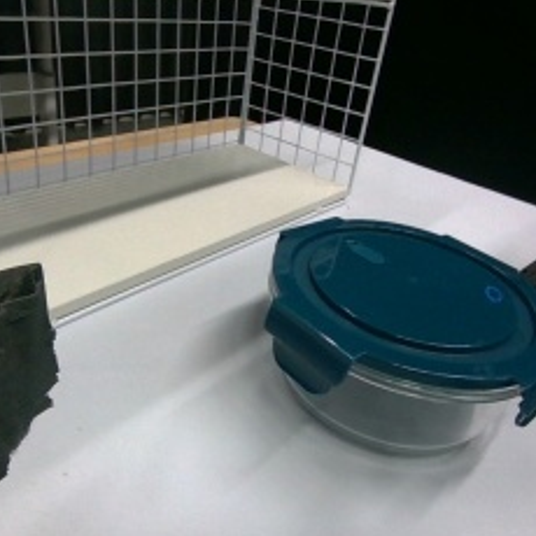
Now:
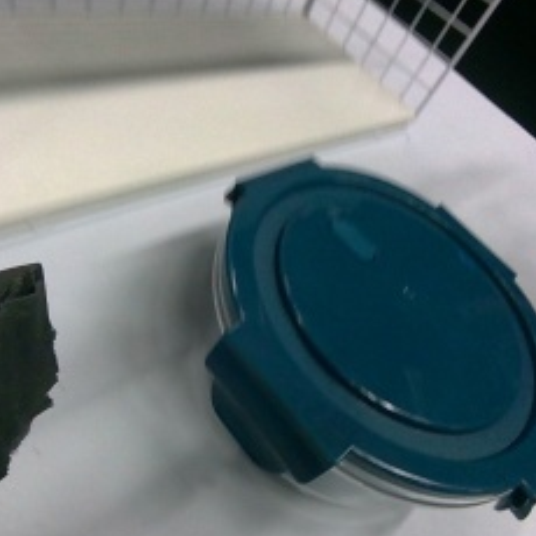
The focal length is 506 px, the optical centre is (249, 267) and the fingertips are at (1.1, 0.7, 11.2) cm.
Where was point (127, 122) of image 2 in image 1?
[107, 242]
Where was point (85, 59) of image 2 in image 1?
[67, 211]
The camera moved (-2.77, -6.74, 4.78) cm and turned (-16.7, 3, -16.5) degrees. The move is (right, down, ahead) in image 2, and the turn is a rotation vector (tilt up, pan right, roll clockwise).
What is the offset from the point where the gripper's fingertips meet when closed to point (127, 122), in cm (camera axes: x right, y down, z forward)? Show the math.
Same point in image 1: (107, 242)
Lens distortion: small
Without the rotation = (107, 242) rotated by (16.7, -3, 16.5) degrees = (103, 39)
Disparity in y = 39 - 122 = -83 px
Pixels from centre = 39 - 267 = -228 px
Depth = (focal length · move down - pixels from centre · move ahead) / disparity = (506 · (-6.74) - (-228) · 4.78) / (-83) = (-3410.44 - (-1089.84)) / (-83) = -2320.6 / (-83) = 28.0 cm
Right of the camera = (x - centre x) · depth / focal length = (127 - 249) · 28.0 / 506 = -6.8 cm
Down from the camera = (y - centre y) · depth / focal length = (122 - 267) · 28.0 / 506 = -8.0 cm
Offset = (right, down, depth) - fingertips = (-6.8, -8.0, 28.0) - (1.1, 0.7, 11.2) = (-7.9, -8.7, 16.8) cm
Would closing now pinch that exact spot? no
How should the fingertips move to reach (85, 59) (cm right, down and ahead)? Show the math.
Same point in image 1: (67, 211)
Lens distortion: small
Without the rotation = (67, 211) rotated by (16.7, -3, 16.5) degrees = (66, -11)
Disparity in y = -11 - 59 = -70 px
Pixels from centre = -11 - 267 = -278 px
Depth = (focal length · move down - pixels from centre · move ahead) / disparity = (506 · (-6.74) - (-278) · 4.78) / (-70) = (-3410.44 - (-1328.84)) / (-70) = -2081.6 / (-70) = 29.7 cm
Right of the camera = (x - centre x) · depth / focal length = (85 - 249) · 29.7 / 506 = -9.6 cm
Down from the camera = (y - centre y) · depth / focal length = (59 - 267) · 29.7 / 506 = -12.2 cm
Offset = (right, down, depth) - fingertips = (-9.6, -12.2, 29.7) - (1.1, 0.7, 11.2) = (-10.7, -12.9, 18.5) cm
Would closing now pinch that exact spot? no
